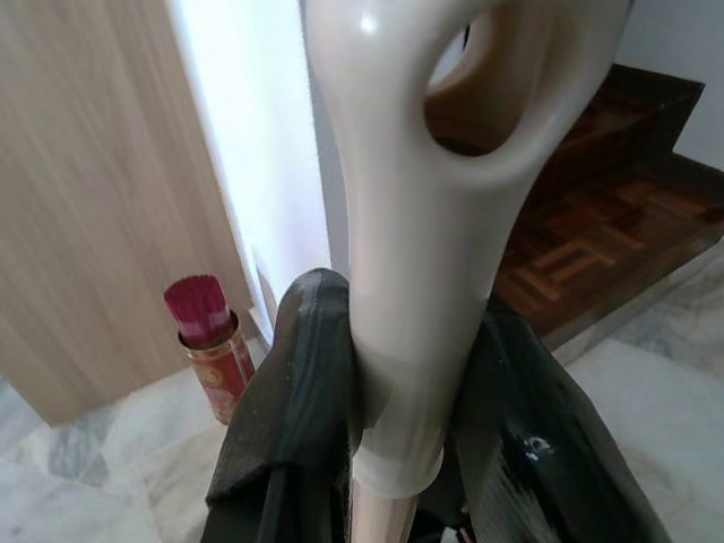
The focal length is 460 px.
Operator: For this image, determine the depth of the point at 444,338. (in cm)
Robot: approx. 6.7 centimeters
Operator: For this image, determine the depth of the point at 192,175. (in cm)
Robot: approx. 79.5 centimeters
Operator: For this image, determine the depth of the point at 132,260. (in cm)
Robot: approx. 82.1 centimeters
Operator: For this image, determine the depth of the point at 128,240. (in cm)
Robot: approx. 79.9 centimeters
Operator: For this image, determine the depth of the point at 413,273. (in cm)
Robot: approx. 6.0 centimeters
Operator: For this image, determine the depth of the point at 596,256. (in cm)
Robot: approx. 94.3 centimeters
